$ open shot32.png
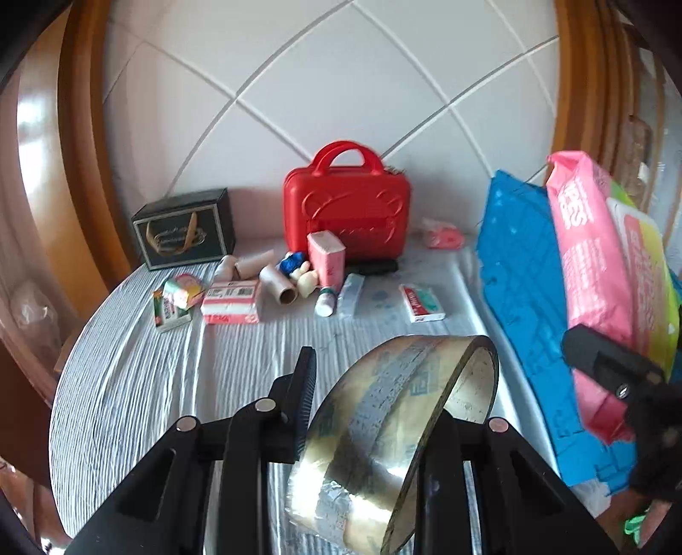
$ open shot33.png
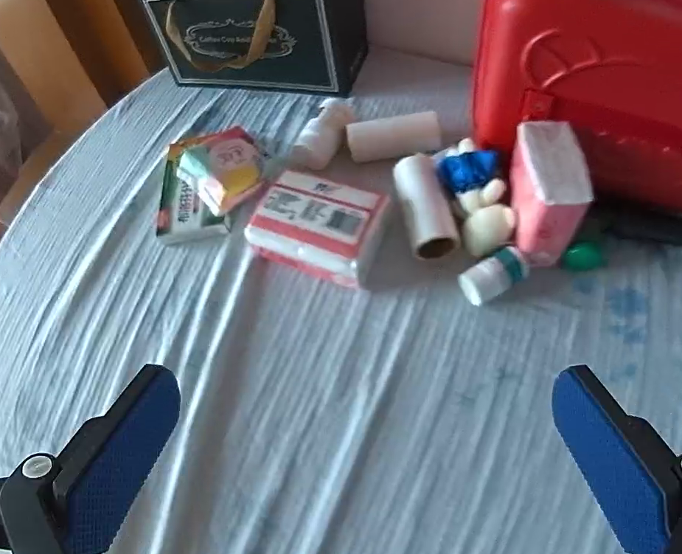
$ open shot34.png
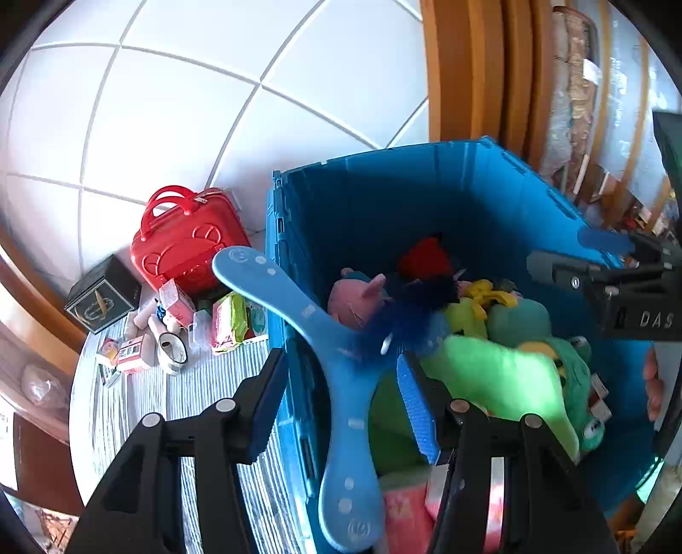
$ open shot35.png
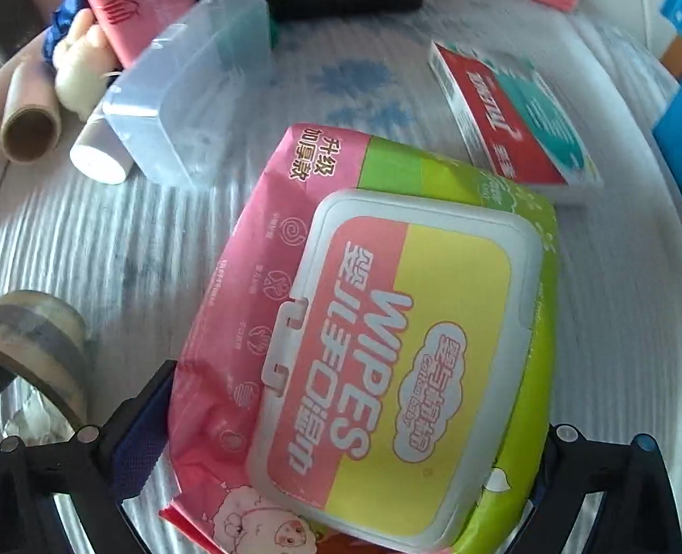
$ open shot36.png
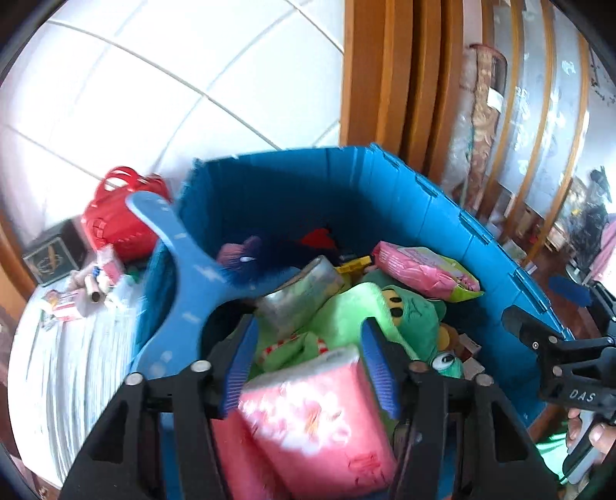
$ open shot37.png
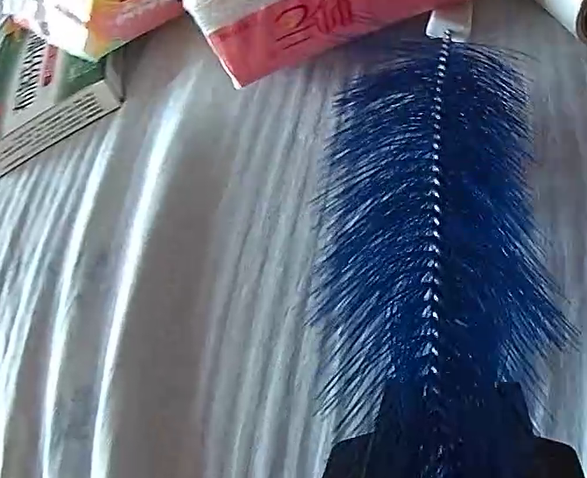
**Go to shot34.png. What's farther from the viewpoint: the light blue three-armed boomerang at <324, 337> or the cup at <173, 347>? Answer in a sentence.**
The cup lies farther out.

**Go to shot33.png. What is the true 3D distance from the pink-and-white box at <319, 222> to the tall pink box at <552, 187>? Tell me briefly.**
Around 0.21 metres.

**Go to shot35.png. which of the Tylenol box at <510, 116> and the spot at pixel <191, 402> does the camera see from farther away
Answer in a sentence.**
The Tylenol box at <510, 116> is further.

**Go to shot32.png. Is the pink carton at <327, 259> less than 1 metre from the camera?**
yep

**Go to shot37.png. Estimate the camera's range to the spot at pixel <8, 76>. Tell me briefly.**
About 0.29 metres.

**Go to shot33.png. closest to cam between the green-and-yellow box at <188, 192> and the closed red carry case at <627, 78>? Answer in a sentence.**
The nearer one is the closed red carry case.

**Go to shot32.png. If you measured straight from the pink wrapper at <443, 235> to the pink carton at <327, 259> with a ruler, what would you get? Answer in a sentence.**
I'd say 0.42 metres.

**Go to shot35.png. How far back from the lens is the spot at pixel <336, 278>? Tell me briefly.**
About 0.08 metres from the camera.

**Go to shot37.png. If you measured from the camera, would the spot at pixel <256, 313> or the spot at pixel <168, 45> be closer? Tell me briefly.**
the spot at pixel <256, 313>

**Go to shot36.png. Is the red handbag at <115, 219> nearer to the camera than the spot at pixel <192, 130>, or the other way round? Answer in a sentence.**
The closer one is the red handbag at <115, 219>.

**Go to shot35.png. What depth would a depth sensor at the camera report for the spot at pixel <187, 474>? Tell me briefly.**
Estimated at 0.07 metres.

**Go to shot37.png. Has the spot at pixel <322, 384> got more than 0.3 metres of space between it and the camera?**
nope

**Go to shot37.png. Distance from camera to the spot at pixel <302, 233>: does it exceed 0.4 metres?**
nope

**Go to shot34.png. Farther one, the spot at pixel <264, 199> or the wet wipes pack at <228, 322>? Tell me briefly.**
the spot at pixel <264, 199>

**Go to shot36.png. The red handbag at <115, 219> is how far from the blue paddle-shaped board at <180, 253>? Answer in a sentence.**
I get 0.51 metres.

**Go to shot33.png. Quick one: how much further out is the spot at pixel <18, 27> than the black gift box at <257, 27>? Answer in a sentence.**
The spot at pixel <18, 27> is 0.14 metres farther back.

